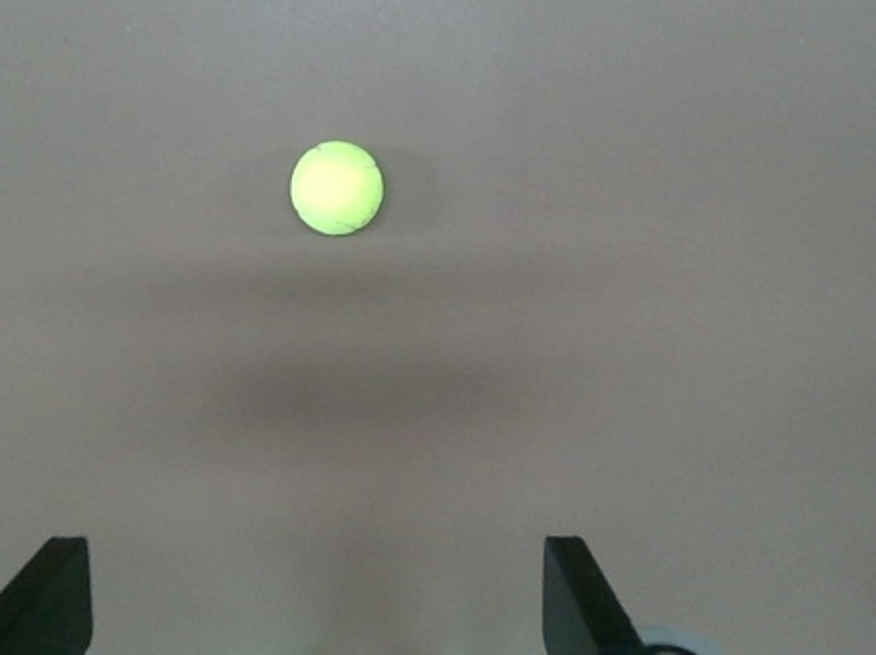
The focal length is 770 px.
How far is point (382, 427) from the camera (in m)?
0.618
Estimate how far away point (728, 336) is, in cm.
60.1
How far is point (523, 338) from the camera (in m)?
0.603
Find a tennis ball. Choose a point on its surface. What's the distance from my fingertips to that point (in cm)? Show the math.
Where the fingertips would meet: pixel (319, 549), depth ≈ 16.4 cm
Tennis ball: pixel (336, 181), depth ≈ 53.0 cm
Forward = object depth - fingertip depth = 53.0 - 16.4 = 36.6 cm
Right of the fingertips ≈ -1.1 cm
Down from the fingertips ≈ -11.5 cm
Straight-line distance = √(forward² + right² + down²) = √(36.6² + (-1.1)² + (-11.5)²) = 38.4 cm
